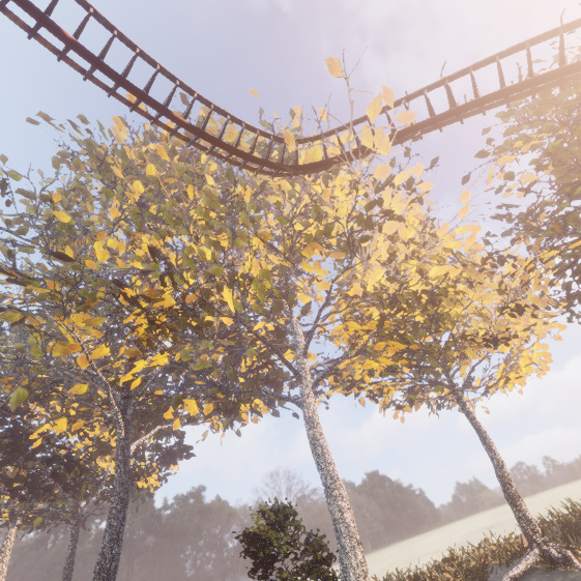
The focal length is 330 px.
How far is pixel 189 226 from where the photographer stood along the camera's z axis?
17.5 m

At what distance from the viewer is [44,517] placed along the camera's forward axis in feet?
111

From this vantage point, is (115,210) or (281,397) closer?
(115,210)

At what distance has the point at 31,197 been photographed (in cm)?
1809

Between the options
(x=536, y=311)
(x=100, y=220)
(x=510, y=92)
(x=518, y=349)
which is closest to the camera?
(x=510, y=92)

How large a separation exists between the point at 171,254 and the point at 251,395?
1313 cm

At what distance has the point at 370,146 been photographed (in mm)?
16028

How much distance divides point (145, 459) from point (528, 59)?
3855 centimetres

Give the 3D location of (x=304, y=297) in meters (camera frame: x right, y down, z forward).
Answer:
(0.87, 0.40, 20.38)

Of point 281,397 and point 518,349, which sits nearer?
point 281,397

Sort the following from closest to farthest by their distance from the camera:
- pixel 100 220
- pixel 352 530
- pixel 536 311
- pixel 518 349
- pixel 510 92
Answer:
pixel 510 92, pixel 352 530, pixel 536 311, pixel 518 349, pixel 100 220

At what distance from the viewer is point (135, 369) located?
19632mm

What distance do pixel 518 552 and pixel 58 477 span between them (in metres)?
31.8

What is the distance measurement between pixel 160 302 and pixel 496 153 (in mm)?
19771

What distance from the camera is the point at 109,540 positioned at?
1824 centimetres

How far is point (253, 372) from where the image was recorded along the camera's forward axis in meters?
29.4

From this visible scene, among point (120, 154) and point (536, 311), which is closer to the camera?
point (536, 311)

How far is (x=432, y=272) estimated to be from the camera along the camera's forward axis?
1954 centimetres

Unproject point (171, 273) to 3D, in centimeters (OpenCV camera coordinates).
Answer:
(-650, -94, 1780)

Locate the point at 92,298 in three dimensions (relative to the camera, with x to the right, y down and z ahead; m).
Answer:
(-10.09, 0.39, 16.56)

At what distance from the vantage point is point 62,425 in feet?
85.2

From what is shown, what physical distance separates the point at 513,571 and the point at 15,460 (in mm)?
35253

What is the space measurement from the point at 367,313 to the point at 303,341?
22.5ft
